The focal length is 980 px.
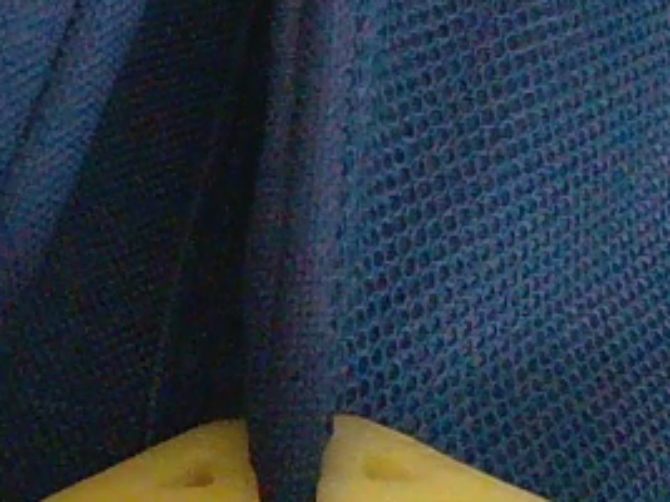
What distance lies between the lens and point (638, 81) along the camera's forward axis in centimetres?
12.2

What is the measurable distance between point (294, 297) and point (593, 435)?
4.5 centimetres

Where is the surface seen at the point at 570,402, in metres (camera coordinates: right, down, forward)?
(0.025, 0.016, 0.110)

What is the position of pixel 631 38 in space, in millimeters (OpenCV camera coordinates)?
(37, -27, 122)

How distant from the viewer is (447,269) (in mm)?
102

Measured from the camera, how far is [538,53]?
0.369 ft

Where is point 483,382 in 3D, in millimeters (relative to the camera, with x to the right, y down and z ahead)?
(15, 13, 103)

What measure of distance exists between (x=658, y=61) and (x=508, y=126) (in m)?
0.029

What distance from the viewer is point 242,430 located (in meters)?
0.090

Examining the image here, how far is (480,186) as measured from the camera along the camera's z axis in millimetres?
106

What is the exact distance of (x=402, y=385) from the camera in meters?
0.096

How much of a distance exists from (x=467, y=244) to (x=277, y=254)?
25 mm

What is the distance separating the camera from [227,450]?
0.087 m

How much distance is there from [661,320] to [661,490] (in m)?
0.019

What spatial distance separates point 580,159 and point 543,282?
0.016 m

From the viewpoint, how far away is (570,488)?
11.0 centimetres

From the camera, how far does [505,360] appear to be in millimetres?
105
